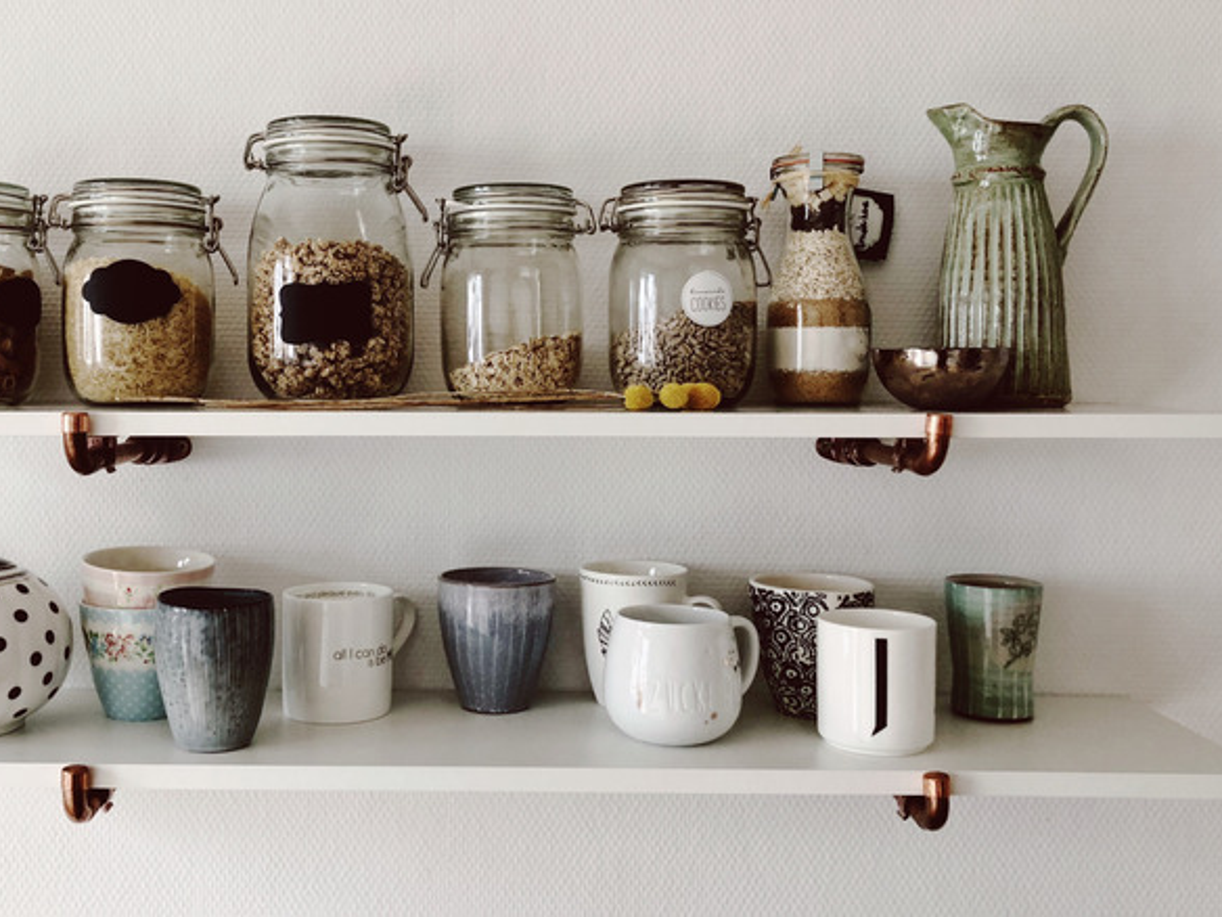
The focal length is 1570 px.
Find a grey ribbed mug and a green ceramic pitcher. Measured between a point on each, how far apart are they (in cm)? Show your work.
Grey ribbed mug: pixel (214, 664), depth ~ 100.1 cm
Green ceramic pitcher: pixel (1011, 248), depth ~ 106.6 cm
Offset in the image plane ~ 59.7 cm
Depth offset = 106.6 - 100.1 = 6.5 cm
Total distance = sqrt(offset in the image plane**2 + depth offset**2) = sqrt(59.7**2 + 6.5**2) = 60.1 cm
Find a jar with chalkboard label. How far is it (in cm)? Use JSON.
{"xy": [329, 260], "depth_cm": 103.1}
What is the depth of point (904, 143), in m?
1.148
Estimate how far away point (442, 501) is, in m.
1.176
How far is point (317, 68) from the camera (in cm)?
115.8
